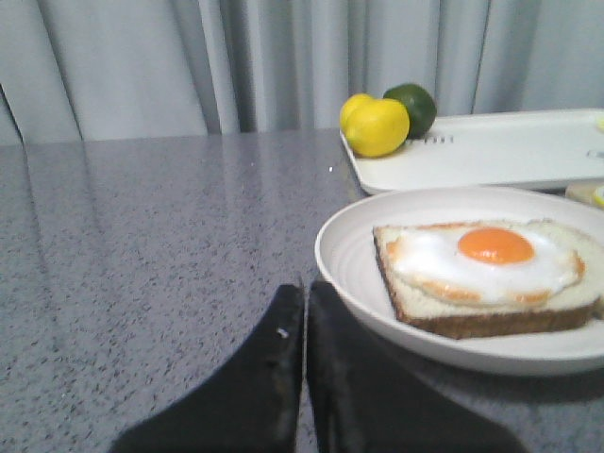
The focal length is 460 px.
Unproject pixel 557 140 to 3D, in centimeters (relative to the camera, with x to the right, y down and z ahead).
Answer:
(31.4, -8.1, 57.7)

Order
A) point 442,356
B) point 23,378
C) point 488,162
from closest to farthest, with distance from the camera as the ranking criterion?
point 442,356 → point 23,378 → point 488,162

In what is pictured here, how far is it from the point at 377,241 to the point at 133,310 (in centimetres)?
16.0

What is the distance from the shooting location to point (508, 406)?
202 mm

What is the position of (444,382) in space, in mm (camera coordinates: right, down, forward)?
(66, 82, 216)

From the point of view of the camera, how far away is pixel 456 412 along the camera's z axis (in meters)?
0.063

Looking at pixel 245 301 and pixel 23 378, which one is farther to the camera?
pixel 245 301

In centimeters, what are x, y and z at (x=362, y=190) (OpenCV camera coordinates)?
(5.9, -1.5, 45.7)

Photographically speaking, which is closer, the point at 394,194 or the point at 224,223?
the point at 394,194

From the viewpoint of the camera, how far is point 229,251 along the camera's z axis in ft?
1.152

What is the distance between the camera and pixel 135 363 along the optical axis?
9.44 inches

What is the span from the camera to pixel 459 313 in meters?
0.235

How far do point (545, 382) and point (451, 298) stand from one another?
5.5 centimetres

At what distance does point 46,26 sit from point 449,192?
0.597 m

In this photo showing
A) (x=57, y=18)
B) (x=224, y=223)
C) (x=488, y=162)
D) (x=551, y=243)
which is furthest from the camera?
(x=57, y=18)

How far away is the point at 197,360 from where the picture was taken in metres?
0.239

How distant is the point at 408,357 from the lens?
236mm

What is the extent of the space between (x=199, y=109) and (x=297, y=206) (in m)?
0.343

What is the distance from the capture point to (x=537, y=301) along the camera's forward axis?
0.236m

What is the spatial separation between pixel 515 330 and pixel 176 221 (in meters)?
0.285

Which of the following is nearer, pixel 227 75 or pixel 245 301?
pixel 245 301

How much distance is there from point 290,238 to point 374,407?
11.92 inches

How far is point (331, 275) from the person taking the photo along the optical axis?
0.284m
